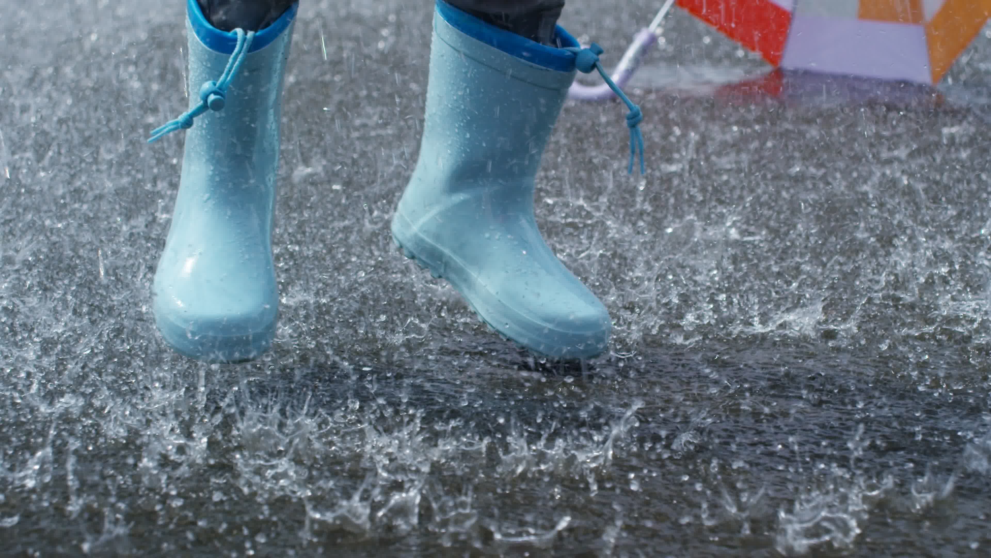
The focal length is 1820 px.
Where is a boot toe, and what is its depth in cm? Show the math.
Location: (217, 323)
Edges: (156, 318), (274, 327)
Apparent size = sqrt((274 - 156)**2 + (327 - 318)**2) = 118 px
True size ~ 8.0 cm
Distance from the camera = focal length * true size / apparent size = 1820 * 8.0 / 118 = 123.4 cm
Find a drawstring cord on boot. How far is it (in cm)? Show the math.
Location: (634, 110)
Edges: (585, 49), (645, 172)
Apparent size = sqrt((645 - 585)**2 + (172 - 49)**2) = 137 px
True size ~ 9.6 cm
Distance from the camera = focal length * true size / apparent size = 1820 * 9.6 / 137 = 127.5 cm
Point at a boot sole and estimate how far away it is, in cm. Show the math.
Location: (493, 313)
Edges: (391, 231), (594, 356)
Apparent size = sqrt((594 - 391)**2 + (356 - 231)**2) = 238 px
True size ~ 16.6 cm
Distance from the camera = focal length * true size / apparent size = 1820 * 16.6 / 238 = 126.9 cm
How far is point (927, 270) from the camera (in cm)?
150.3
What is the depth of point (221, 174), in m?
1.298
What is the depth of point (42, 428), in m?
1.163
